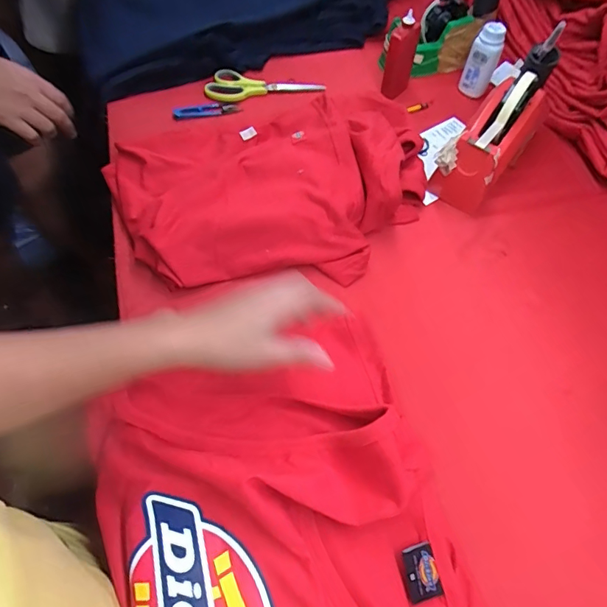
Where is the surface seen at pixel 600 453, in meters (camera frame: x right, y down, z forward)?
(0.304, 0.153, 0.448)

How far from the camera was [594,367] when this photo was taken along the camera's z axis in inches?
19.25

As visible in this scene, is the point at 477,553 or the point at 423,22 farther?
the point at 423,22

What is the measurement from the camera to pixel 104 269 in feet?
4.731

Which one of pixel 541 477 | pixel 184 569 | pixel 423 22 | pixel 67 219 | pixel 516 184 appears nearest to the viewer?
pixel 184 569

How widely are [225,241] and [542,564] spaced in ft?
1.469

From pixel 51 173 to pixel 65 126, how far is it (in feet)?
1.643

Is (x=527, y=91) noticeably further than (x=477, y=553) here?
Yes

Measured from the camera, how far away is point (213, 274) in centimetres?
50.6

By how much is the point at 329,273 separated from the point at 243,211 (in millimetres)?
125

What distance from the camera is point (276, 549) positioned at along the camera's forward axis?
1.246 ft

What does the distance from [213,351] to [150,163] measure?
1.058ft

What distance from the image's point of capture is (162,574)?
1.209 feet

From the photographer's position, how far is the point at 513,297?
530 millimetres

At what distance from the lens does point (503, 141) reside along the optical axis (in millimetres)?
568

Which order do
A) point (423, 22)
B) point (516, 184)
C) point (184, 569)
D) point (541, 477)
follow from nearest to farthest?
point (184, 569)
point (541, 477)
point (516, 184)
point (423, 22)

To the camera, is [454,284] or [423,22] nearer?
[454,284]

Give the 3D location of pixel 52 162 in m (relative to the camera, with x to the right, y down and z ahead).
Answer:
(-0.576, -0.324, 1.006)

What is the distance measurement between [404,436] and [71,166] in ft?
3.261

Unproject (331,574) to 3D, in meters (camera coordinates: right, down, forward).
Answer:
(0.023, 0.230, 0.371)

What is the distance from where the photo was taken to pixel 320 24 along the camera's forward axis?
2.466 ft

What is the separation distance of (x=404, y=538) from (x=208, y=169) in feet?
1.508

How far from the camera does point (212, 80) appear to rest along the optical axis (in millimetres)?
708
